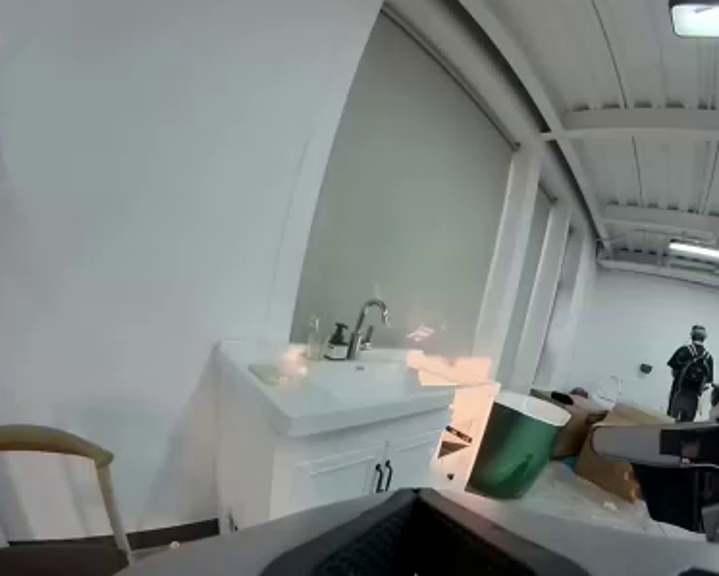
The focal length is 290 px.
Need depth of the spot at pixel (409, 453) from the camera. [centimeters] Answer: 79.6 cm.
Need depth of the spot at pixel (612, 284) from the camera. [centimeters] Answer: 383.7 cm.
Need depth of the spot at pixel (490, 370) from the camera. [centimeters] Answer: 204.5 cm.
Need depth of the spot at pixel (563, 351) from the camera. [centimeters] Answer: 319.9 cm.
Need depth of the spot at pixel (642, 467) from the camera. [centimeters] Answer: 13.0 cm.
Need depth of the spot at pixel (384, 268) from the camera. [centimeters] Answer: 151.0 cm.
